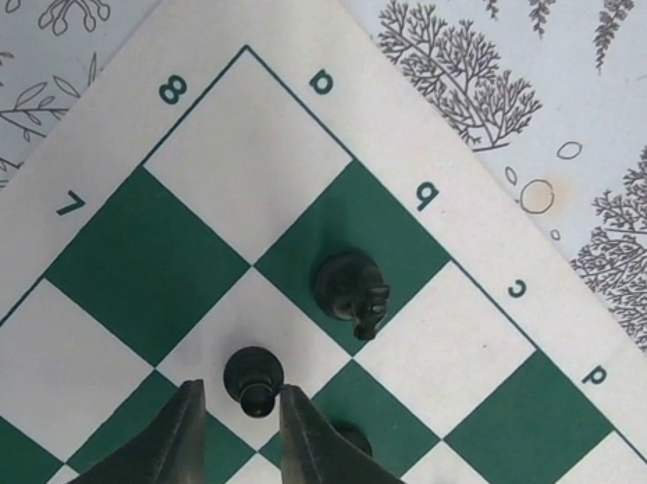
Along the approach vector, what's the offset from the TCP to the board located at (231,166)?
4.0 centimetres
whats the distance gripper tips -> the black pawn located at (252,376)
0.5 centimetres
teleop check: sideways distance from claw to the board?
0.3 centimetres left
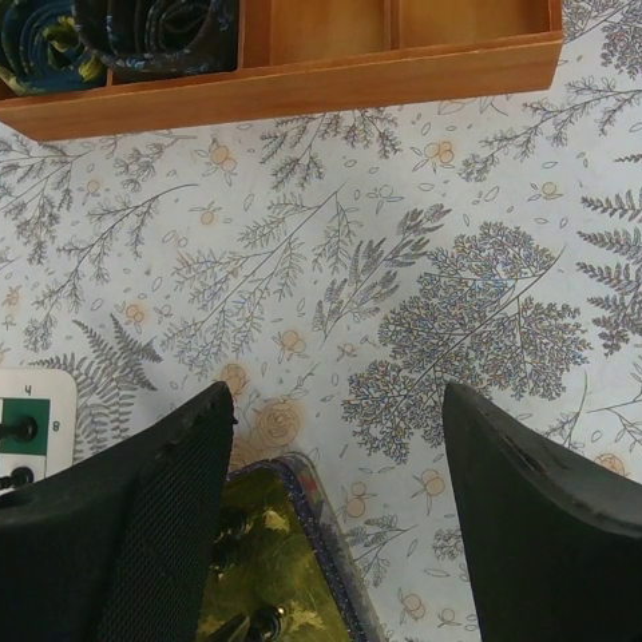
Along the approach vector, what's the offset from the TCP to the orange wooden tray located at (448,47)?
22.5 centimetres
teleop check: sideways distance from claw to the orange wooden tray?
5.6 centimetres right
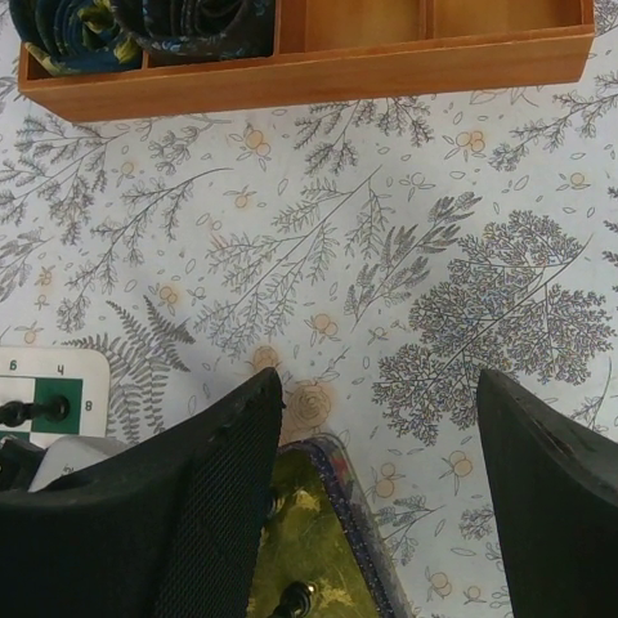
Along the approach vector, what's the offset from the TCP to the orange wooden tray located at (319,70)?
23.4 centimetres
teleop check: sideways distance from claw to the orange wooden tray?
3.7 centimetres left
